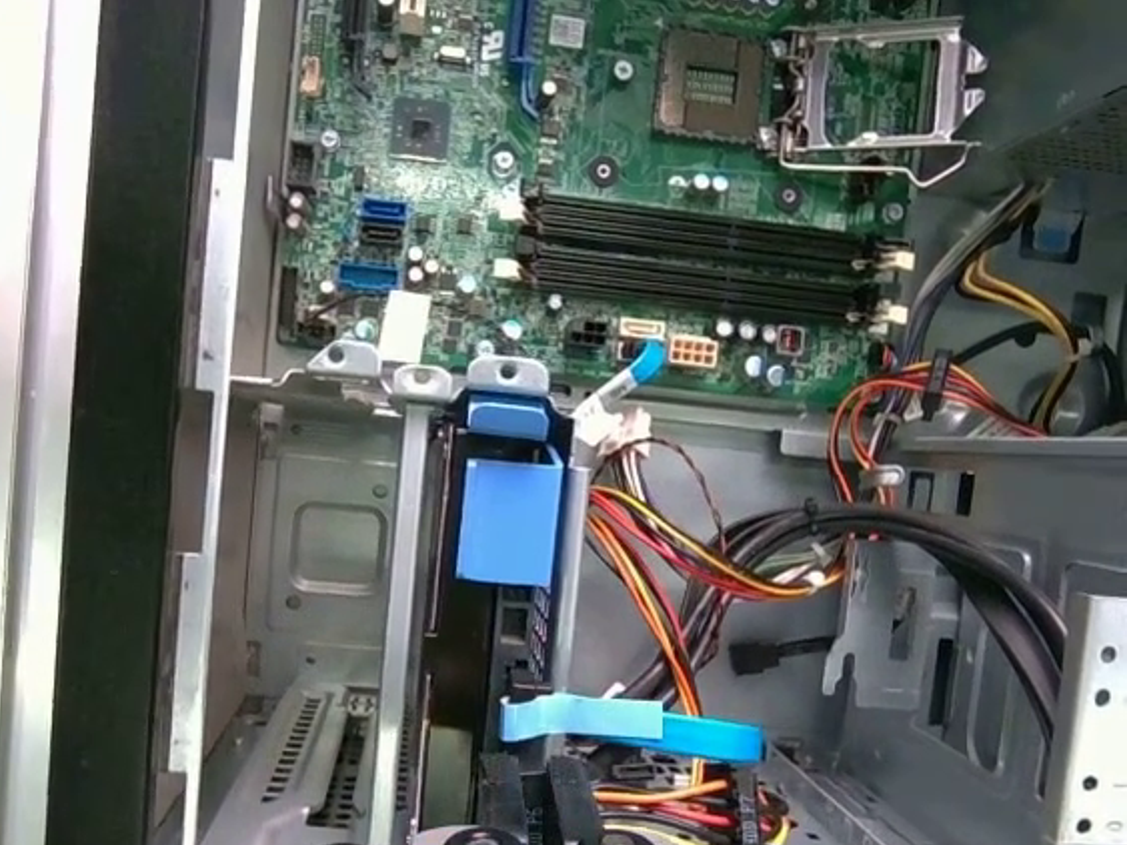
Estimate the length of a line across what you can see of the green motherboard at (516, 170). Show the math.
Real size ≈ 24.2 cm
Endpoints: (291, 152), (907, 203)
Size in the image = sqrt((907 - 291)^2 + (203 - 152)^2) = 618 px
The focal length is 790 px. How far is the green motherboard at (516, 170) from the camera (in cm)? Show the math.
Distance from the camera = focal length * real size / size in the image = 790 * 24.2 / 618 = 30.9 cm
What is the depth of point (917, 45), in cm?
30.6
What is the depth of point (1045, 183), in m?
0.30
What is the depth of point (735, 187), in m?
0.31
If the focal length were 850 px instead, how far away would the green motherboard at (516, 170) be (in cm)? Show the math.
Distance from the camera = focal length * real size / size in the image = 850 * 24.2 / 618 = 33.3 cm
